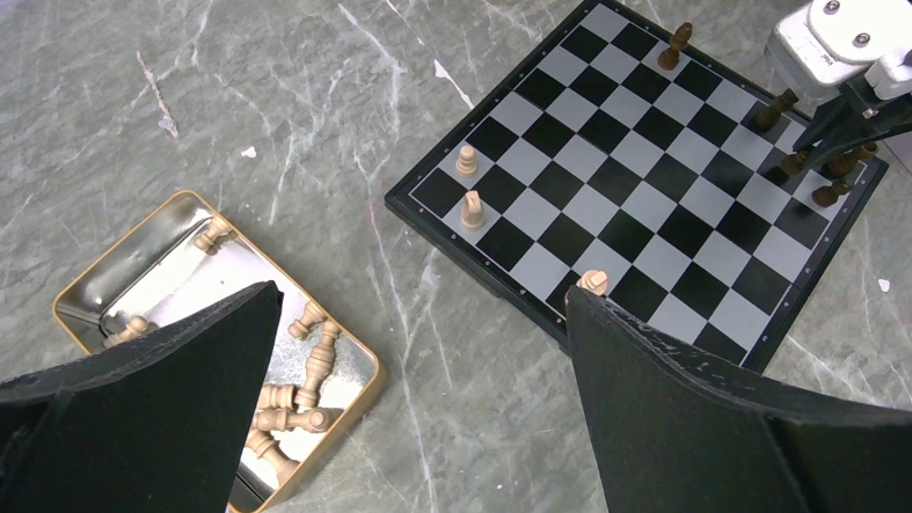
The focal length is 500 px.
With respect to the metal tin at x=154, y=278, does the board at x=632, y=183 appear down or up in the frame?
up

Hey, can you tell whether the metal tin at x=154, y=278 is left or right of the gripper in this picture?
left

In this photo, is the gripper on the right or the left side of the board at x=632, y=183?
left

